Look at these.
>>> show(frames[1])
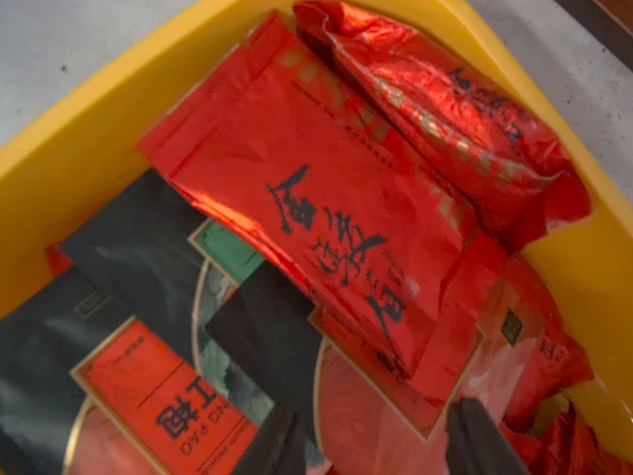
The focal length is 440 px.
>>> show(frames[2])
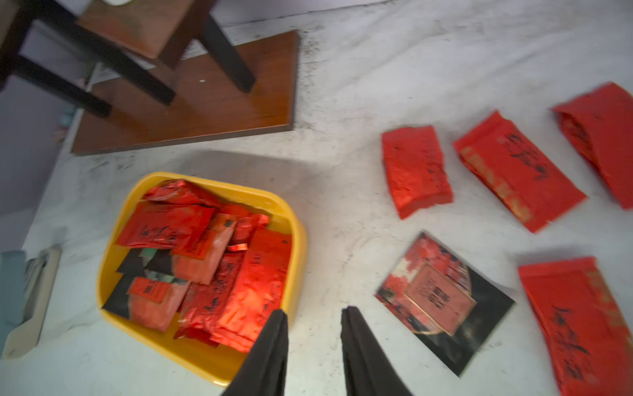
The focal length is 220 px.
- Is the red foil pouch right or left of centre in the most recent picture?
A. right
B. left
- B
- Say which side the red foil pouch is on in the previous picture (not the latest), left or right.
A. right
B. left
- A
